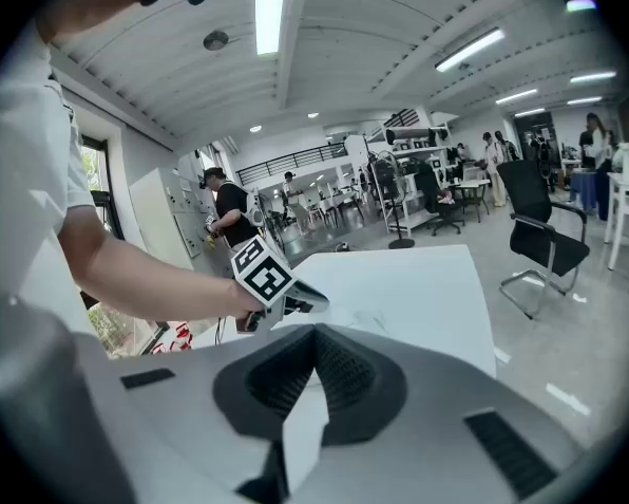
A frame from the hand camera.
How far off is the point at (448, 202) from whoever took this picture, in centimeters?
204.7 centimeters.
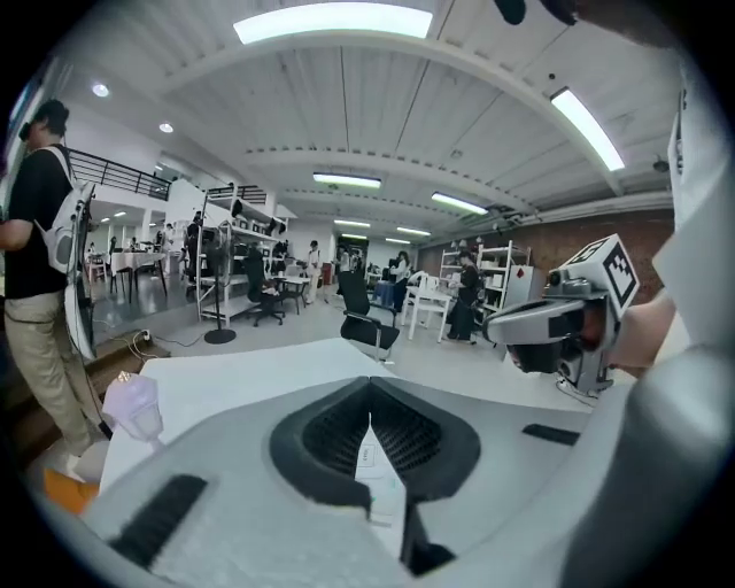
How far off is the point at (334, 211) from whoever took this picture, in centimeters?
494.4 centimeters.
